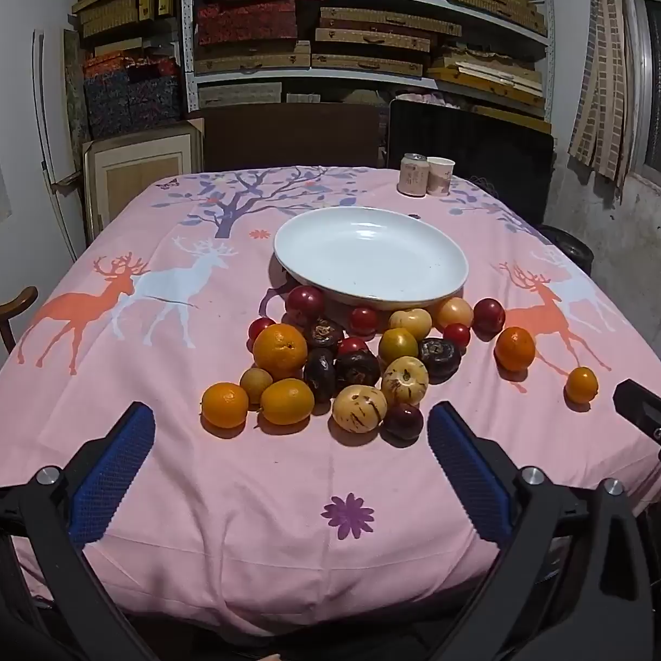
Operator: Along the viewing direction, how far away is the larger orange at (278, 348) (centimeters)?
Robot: 27.3 cm.
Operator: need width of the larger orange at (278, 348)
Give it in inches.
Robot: 1.7 in.
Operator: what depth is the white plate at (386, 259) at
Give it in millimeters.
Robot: 440 mm.
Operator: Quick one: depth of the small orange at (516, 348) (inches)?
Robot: 10.6 in.
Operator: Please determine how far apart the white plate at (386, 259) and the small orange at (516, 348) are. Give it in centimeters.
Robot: 22.0 cm.
